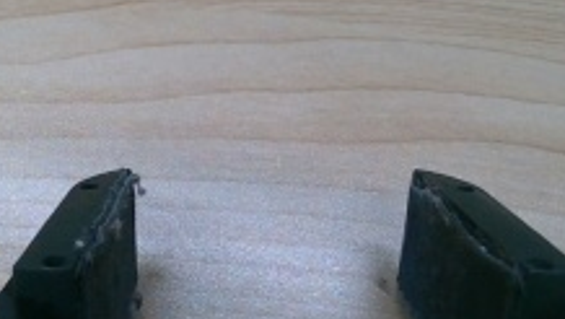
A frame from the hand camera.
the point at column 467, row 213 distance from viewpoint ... 7.9 centimeters
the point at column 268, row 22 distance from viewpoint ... 14.8 centimeters
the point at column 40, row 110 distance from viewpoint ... 12.7 centimeters
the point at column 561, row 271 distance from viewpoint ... 6.6 centimeters
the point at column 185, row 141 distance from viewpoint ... 12.5 centimeters
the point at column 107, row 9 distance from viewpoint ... 14.6 centimeters
